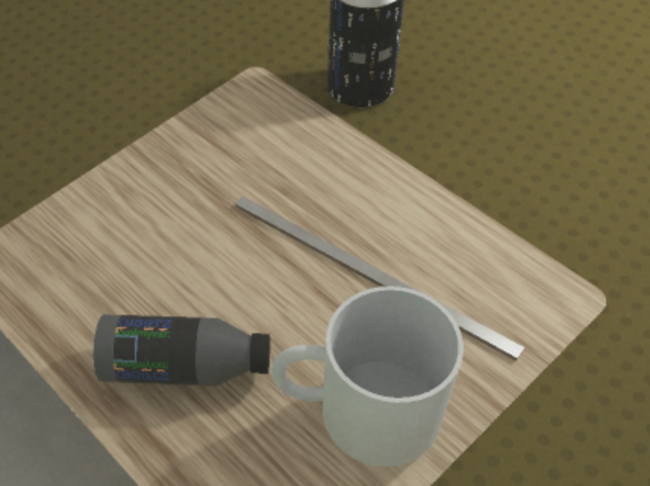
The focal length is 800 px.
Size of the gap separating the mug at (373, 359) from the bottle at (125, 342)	17 mm
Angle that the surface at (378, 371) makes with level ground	0 deg
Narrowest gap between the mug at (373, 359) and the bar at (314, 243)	53 mm
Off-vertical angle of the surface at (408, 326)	0 deg
